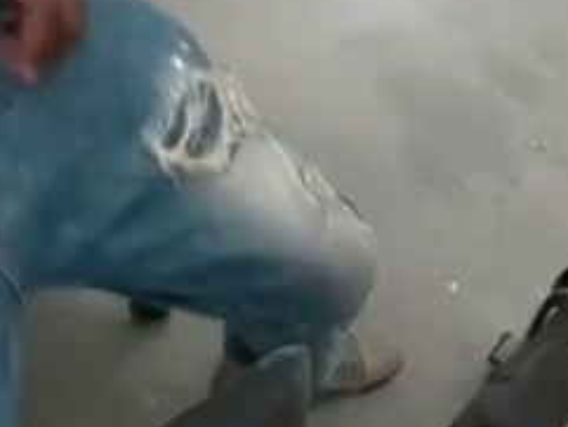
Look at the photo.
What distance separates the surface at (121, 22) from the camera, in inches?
Around 18.0in
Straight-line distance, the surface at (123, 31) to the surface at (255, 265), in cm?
Around 16.3cm
